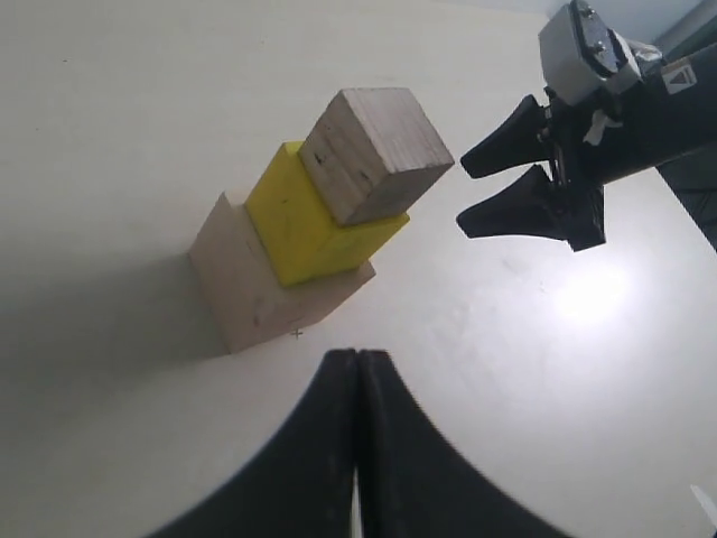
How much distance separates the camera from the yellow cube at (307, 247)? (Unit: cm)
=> 29.4 cm
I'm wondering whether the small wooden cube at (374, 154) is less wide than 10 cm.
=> Yes
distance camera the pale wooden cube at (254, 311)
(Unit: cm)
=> 33.1 cm
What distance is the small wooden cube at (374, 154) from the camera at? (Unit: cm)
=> 25.4 cm
